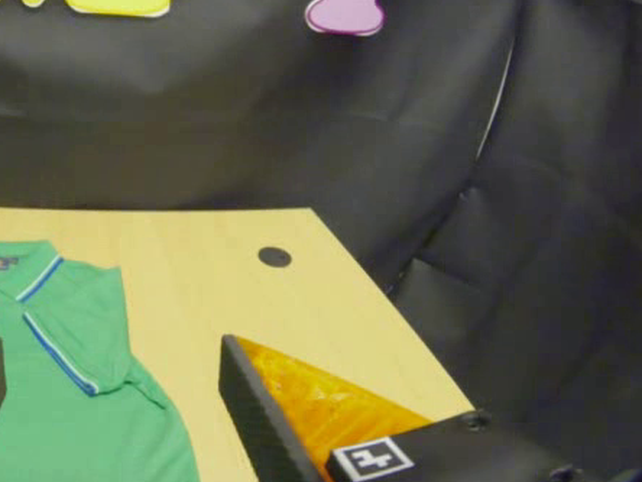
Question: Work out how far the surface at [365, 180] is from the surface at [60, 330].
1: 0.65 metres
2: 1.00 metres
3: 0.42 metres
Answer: 1: 0.65 metres

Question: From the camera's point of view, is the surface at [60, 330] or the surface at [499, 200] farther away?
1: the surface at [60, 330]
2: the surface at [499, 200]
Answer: 2: the surface at [499, 200]

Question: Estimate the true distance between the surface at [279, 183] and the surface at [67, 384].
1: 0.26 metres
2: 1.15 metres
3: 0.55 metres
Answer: 3: 0.55 metres

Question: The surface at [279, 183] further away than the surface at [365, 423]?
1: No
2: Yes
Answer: 2: Yes

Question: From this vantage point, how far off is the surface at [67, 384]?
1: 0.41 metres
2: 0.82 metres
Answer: 1: 0.41 metres

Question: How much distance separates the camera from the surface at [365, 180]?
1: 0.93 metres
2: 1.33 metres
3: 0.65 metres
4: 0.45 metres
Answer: 1: 0.93 metres

